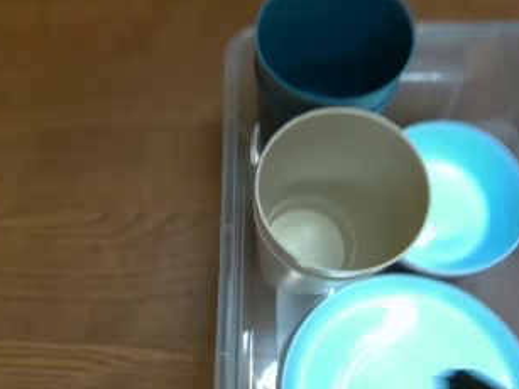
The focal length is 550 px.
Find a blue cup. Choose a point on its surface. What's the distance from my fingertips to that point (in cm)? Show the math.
Where the fingertips would meet: at (188, 388), depth: about 9.5 cm
Blue cup: at (333, 21), depth: about 35.2 cm
Forward = object depth - fingertip depth = 35.2 - 9.5 = 25.7 cm
Right of the fingertips: about 9.1 cm
Down from the fingertips: about -14.5 cm
Straight-line distance = sqrt(forward^2 + right^2 + down^2) = sqrt(25.7^2 + 9.1^2 + (-14.5)^2) = 30.9 cm
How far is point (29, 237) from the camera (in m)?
0.51
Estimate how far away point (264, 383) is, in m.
0.45
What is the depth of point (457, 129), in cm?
43.3
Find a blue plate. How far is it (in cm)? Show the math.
Location: (480, 186)
Edges: (466, 273), (468, 126)
Size in pixels = sqrt((468 - 466)^2 + (273 - 126)^2) = 147 px
Physical size: about 11.6 cm
Distance = focal length * physical size / size in pixels = 550 * 11.6 / 147 = 43.4 cm
